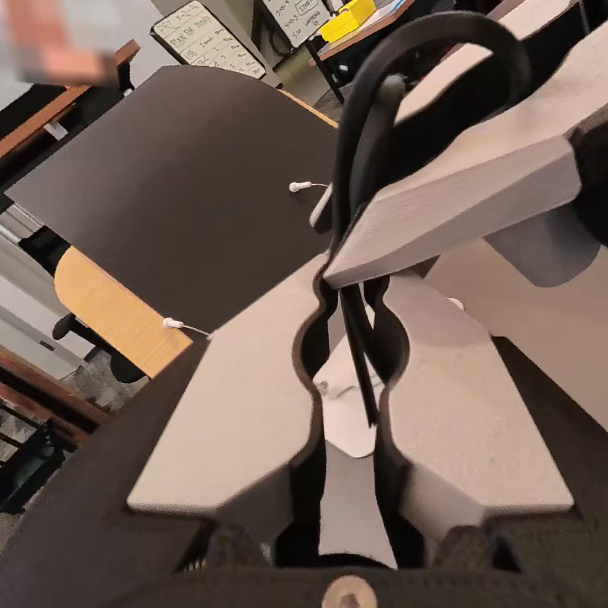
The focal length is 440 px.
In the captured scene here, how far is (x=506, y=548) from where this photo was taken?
0.185 feet

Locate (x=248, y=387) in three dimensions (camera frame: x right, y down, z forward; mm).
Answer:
(-10, 15, 85)

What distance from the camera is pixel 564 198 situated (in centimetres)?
8.9

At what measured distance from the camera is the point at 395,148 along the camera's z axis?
0.428 ft

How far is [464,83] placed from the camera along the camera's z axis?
0.401 ft

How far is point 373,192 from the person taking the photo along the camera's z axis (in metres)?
0.118

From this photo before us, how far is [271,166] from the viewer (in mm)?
504

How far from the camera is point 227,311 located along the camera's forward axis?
444mm

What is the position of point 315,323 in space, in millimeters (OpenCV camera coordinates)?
(3, 4, 101)

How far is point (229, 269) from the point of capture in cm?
46.0

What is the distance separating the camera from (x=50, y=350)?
3.831m

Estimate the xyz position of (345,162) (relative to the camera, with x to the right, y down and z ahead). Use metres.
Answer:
(0.012, -0.038, 0.117)
